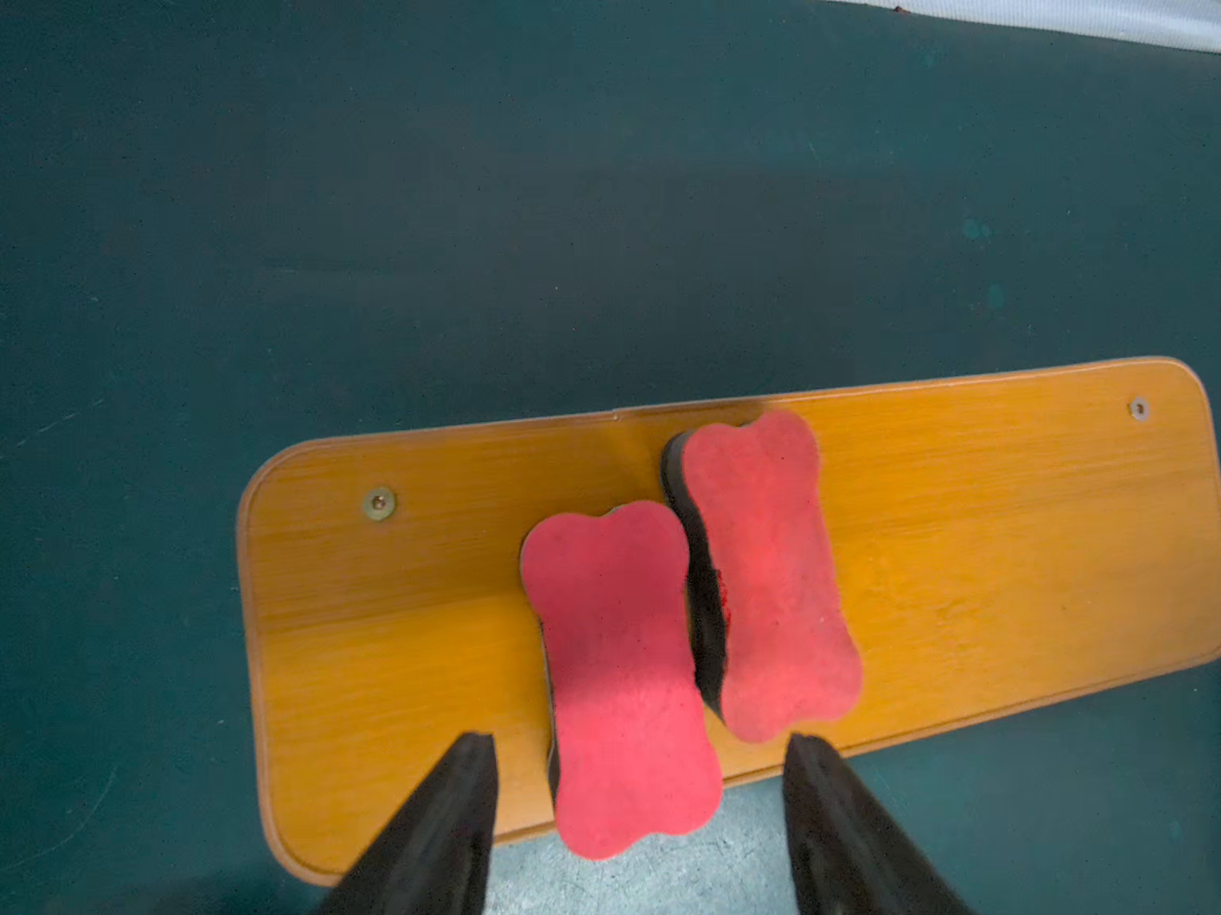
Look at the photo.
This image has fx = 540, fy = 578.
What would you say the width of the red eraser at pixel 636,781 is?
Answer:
32mm
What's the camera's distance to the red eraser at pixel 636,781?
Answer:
117mm
